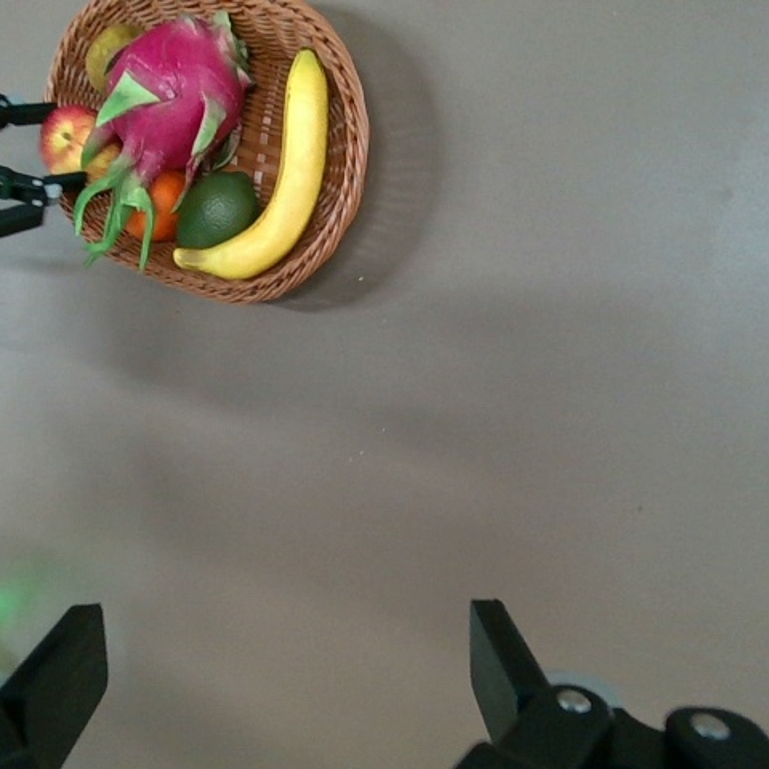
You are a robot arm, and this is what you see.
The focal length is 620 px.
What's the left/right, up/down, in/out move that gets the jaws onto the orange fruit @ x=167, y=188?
0.122 m left, 0.185 m up and 0.386 m forward.

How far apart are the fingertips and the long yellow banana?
Looks like 0.384 m.

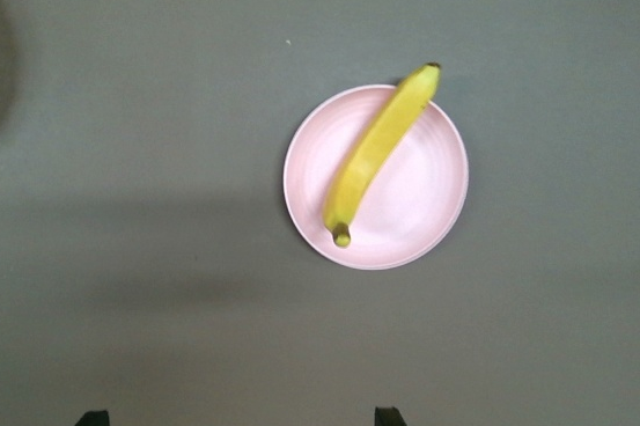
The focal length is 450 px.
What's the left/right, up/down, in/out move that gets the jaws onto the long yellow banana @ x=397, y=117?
0.133 m right, 0.158 m up and 0.283 m forward.

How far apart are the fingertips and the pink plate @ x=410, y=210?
Looks like 0.391 m.

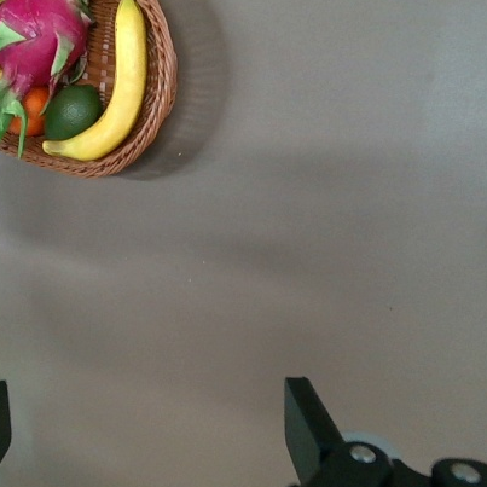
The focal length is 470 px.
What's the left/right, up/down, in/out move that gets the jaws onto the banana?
0.084 m left, 0.097 m up and 0.383 m forward.

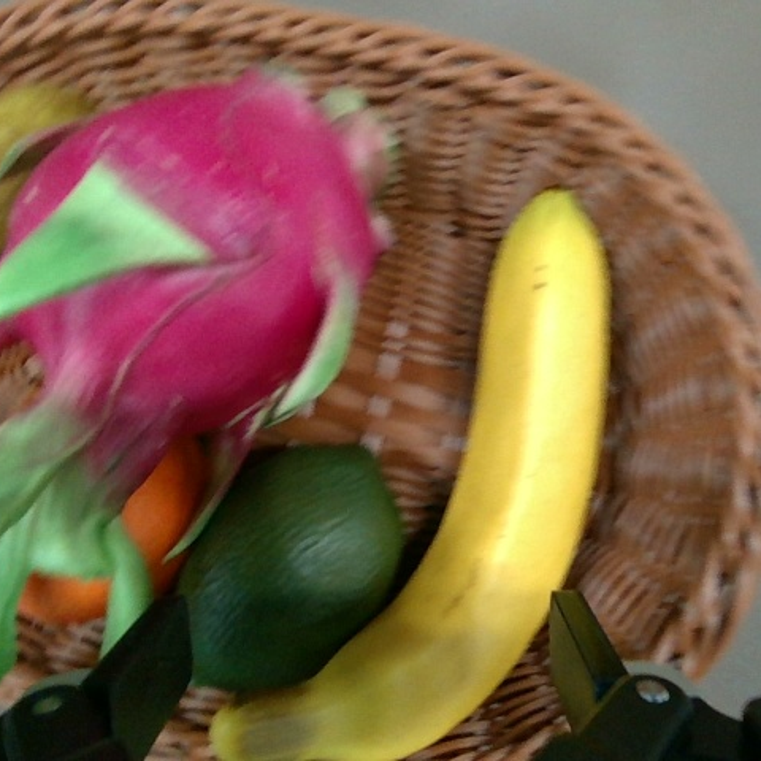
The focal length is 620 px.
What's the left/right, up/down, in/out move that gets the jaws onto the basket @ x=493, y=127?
0.040 m right, 0.141 m up and 0.061 m forward.

